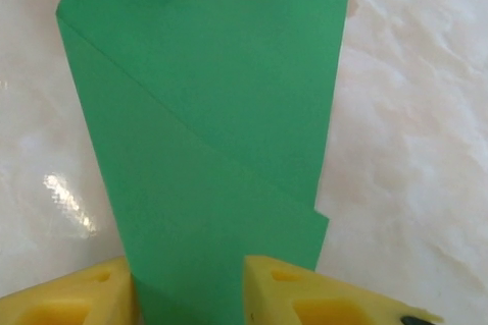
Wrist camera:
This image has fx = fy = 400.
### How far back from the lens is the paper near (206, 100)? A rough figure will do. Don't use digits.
Twelve centimetres.

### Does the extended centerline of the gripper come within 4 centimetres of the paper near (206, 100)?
Yes.

